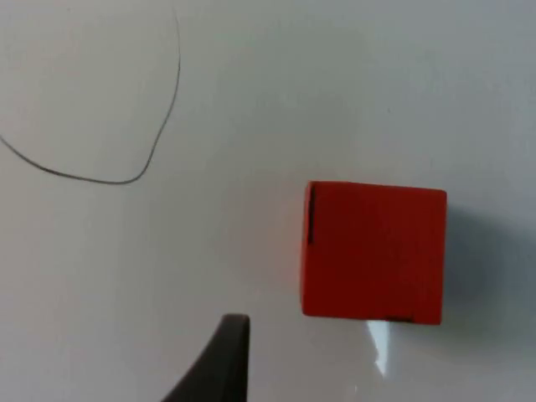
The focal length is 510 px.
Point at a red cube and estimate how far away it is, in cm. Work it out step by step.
Location: (373, 252)
Opposite edges: (303, 248), (444, 256)
Apparent span = √((444 − 303)² + (256 − 248)²) = 141 px
Real span ≈ 5.1 cm
Depth = focal length × real span ÷ apparent span = 510 × 5.1 ÷ 141 = 18.4 cm
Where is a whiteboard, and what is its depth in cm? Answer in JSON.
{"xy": [251, 100], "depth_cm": 24.7}
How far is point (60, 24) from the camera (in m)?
0.26
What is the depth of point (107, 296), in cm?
24.7
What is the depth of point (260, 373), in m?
0.24
